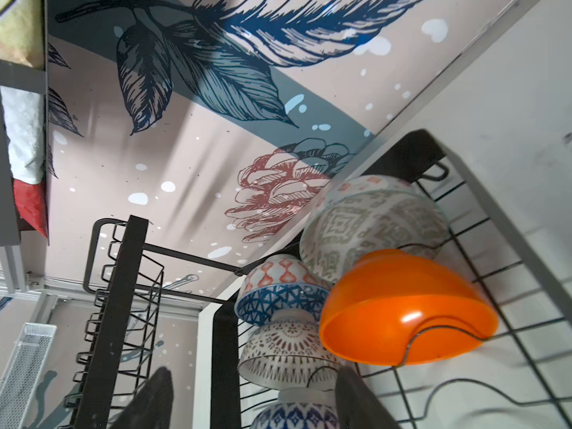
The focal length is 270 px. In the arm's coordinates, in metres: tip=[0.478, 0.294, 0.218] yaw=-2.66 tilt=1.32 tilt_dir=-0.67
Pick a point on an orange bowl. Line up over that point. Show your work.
Orange bowl: pixel (400, 295)
Where the gripper would land: (507, 408)
Gap right in the image ~ 0.010 m, after correcting for the viewing angle (in raw pixels, the point is left of the landing spot)
Gap up in the image ~ 0.047 m
Image right, in the arm's axes = (cos(yaw), sin(yaw)) = (cos(-2.66), sin(-2.66)) = (-0.886, -0.463)
Image up, in the arm's axes = (-sin(yaw), cos(yaw)) = (0.463, -0.886)
Move = gap right * image right + gap up * image up = 0.010 * (-0.886, -0.463) + 0.047 * (0.463, -0.886) = (0.013, -0.046) m
New position = tip + move = (0.478, 0.294) + (0.013, -0.046) = (0.491, 0.248) m
Length of the move = sqrt(0.013**2 + (-0.046)**2) = 0.048 m
Already lined up (within 0.02 m)? 0.048 >= 0.02, so no
